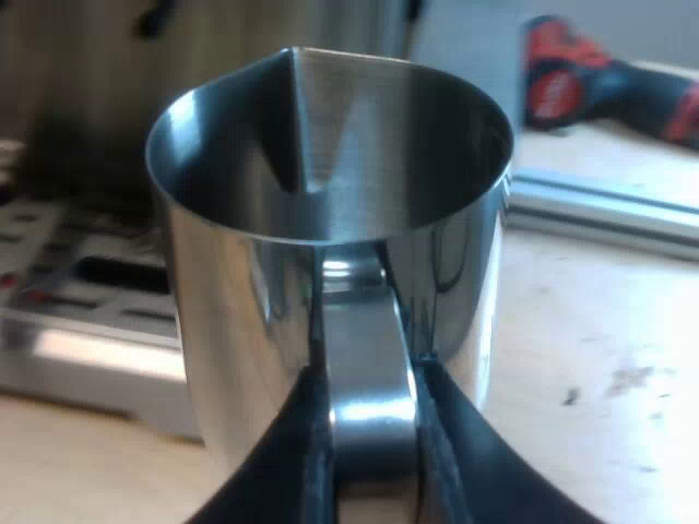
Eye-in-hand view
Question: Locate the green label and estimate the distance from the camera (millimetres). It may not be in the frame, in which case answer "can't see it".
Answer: can't see it

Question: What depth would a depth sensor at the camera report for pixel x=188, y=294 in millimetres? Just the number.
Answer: 143

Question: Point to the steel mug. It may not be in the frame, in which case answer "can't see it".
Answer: x=240, y=328

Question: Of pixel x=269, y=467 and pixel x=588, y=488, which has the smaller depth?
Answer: pixel x=269, y=467

